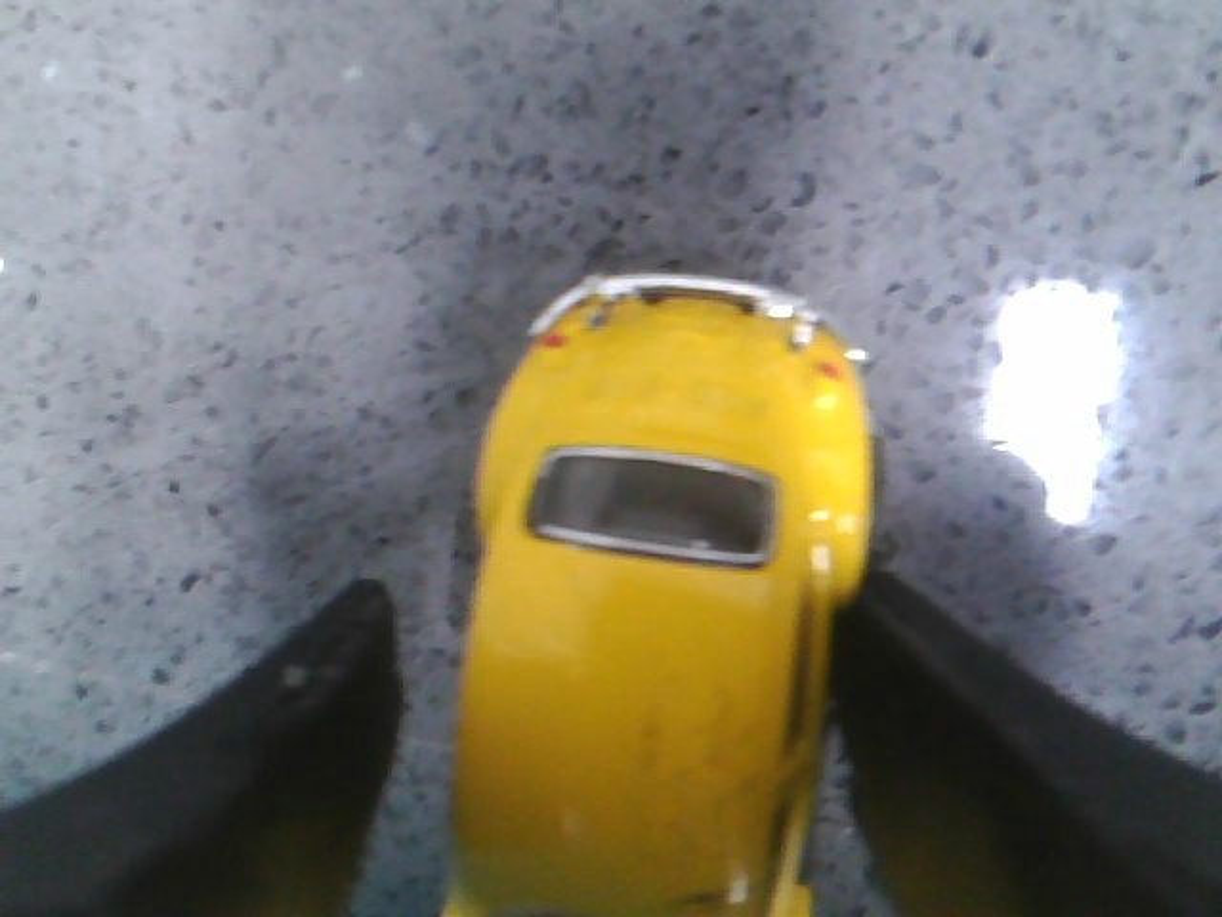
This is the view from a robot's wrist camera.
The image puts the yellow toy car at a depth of 9.4 cm.
